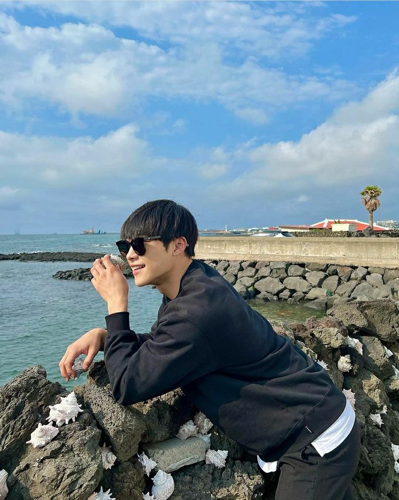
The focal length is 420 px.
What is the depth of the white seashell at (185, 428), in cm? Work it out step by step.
Edge pixels: (177, 438), (195, 425)
Physical size ≈ 13.5 cm
Apparent size = sqrt((195 - 177)^2 + (438 - 425)^2) = 22 px
Distance from the camera = focal length * physical size / apparent size = 420 * 13.5 / 22 = 257.7 cm
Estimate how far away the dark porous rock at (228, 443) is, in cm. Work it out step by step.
Edge pixels: (210, 432), (241, 457)
Physical size ≈ 24.8 cm
Apparent size = sqrt((241 - 210)^2 + (457 - 432)^2) = 40 px
Distance from the camera = focal length * physical size / apparent size = 420 * 24.8 / 40 = 260.4 cm
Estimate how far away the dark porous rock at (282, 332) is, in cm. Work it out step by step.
Edge pixels: (269, 322), (294, 336)
Physical size ≈ 25.3 cm
Apparent size = sqrt((294 - 269)^2 + (336 - 322)^2) = 29 px
Distance from the camera = focal length * physical size / apparent size = 420 * 25.3 / 29 = 366.4 cm
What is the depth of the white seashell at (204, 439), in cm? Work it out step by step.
Edge pixels: (206, 434), (206, 451)
Physical size ≈ 10.6 cm
Apparent size = 451 - 434 = 17 px
Distance from the camera = focal length * physical size / apparent size = 420 * 10.6 / 17 = 261.9 cm
